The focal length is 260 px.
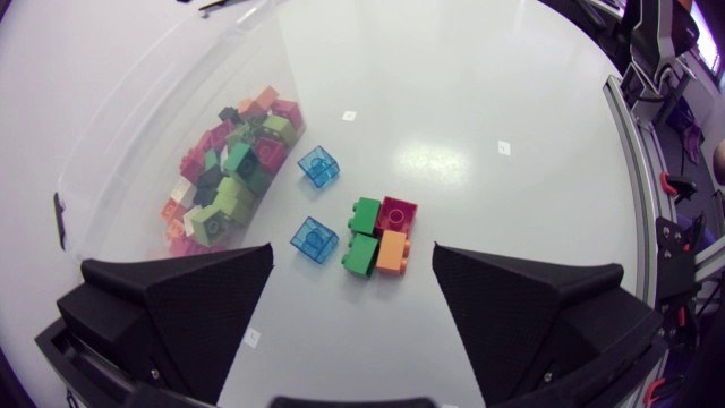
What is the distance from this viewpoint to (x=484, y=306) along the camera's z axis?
0.065m

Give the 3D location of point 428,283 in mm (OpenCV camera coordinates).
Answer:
(68, 88, 210)

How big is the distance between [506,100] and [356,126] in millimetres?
212

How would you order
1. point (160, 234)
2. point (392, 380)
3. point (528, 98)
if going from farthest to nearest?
1. point (528, 98)
2. point (392, 380)
3. point (160, 234)

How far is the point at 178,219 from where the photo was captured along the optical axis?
168 mm

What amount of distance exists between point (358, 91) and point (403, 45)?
0.451 ft

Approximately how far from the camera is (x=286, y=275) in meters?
0.236

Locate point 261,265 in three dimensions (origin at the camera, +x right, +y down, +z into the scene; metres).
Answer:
(-0.037, 0.033, 0.096)

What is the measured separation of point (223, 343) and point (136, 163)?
11.7 cm

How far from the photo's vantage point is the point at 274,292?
0.753ft

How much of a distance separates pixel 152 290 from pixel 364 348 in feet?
0.665

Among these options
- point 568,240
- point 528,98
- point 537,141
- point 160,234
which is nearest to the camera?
point 160,234

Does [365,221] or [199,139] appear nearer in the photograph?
[199,139]

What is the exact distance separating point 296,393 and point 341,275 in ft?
0.421

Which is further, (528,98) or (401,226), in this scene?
(528,98)

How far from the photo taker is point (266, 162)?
0.268 metres

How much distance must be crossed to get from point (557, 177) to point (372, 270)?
237 mm

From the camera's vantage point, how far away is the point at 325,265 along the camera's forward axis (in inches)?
9.26

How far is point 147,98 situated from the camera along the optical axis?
0.228 m

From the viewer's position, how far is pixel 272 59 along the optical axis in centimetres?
21.8

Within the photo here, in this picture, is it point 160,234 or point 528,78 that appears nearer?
point 160,234

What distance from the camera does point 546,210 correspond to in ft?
0.705

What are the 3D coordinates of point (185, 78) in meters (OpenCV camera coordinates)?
(-0.107, -0.068, 0.130)
